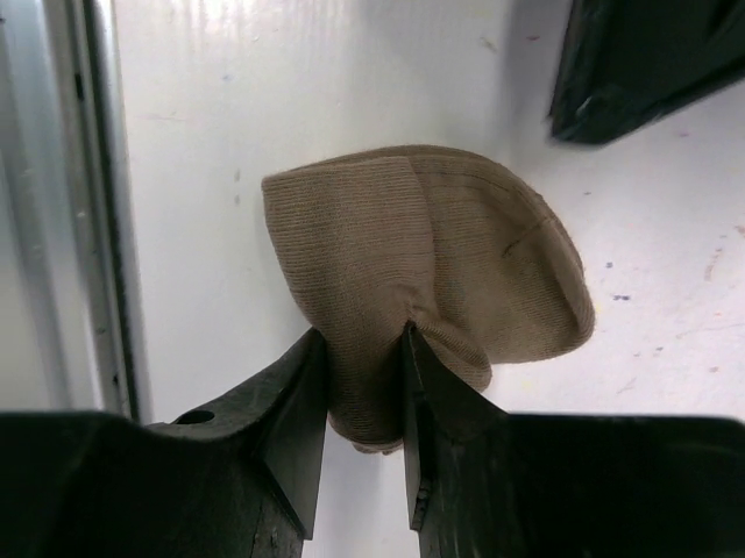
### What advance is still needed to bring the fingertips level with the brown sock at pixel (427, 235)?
approx. 1.7 centimeters

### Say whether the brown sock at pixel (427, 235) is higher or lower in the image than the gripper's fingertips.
higher

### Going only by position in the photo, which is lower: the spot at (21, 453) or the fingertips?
the spot at (21, 453)

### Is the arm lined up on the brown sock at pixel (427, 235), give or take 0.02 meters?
no

